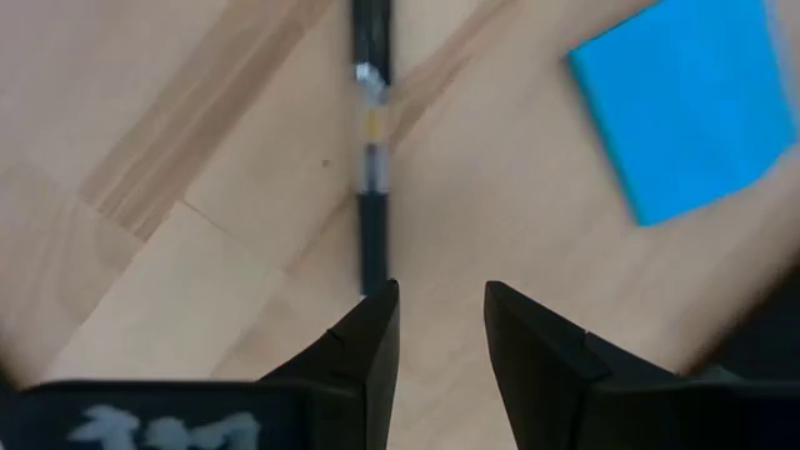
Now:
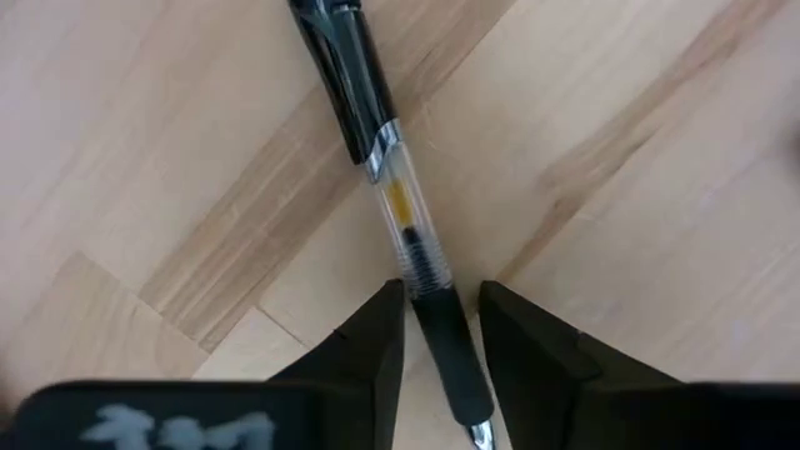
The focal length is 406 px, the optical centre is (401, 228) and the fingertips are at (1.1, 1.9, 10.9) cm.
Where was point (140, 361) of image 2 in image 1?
[82, 253]
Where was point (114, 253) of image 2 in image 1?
[53, 158]
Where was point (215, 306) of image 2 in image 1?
[149, 199]
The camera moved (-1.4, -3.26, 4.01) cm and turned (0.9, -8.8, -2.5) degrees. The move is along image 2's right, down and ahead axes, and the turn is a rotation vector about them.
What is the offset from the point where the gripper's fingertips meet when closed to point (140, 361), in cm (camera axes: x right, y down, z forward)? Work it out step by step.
Same point in image 1: (82, 253)
Lens distortion: small
Corrected for the turn = (82, 253) rotated by (-0.9, 8.8, 2.5) degrees = (172, 245)
Disparity in y = 245 - 361 = -116 px
Pixels from centre = 245 - 228 = 17 px
Depth = (focal length × move down - pixels from centre × move ahead) / disparity = (406 × (-3.26) - 17 × 4.01) / (-116) = (-1323.56 - 68.17) / (-116) = -1391.73 / (-116) = 12.0 cm
Right of the camera = (x - centre x) × depth / focal length = (140 - 401) × 12.0 / 406 = -7.7 cm
Down from the camera = (y - centre y) × depth / focal length = (361 - 228) × 12.0 / 406 = 3.9 cm
Offset = (right, down, depth) - fingertips = (-7.7, 3.9, 12.0) - (1.1, 1.9, 10.9) = (-8.8, 2.0, 1.1) cm
Between the fingers? no
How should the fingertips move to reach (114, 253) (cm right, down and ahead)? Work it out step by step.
Same point in image 1: (53, 158)
Lens distortion: small
Corrected for the turn = (53, 158) rotated by (-0.9, 8.8, 2.5) degrees = (153, 159)
Disparity in y = 159 - 253 = -94 px
Pixels from centre = 159 - 228 = -69 px
Depth = (focal length × move down - pixels from centre × move ahead) / disparity = (406 × (-3.26) - (-69) × 4.01) / (-94) = (-1323.56 - (-276.69)) / (-94) = -1046.87 / (-94) = 11.1 cm
Right of the camera ≈ -8.0 cm
Down from the camera ≈ 0.7 cm
Offset = (right, down, depth) - fingertips = (-8.0, 0.7, 11.1) - (1.1, 1.9, 10.9) = (-9.1, -1.2, 0.2) cm
Between the fingers? no
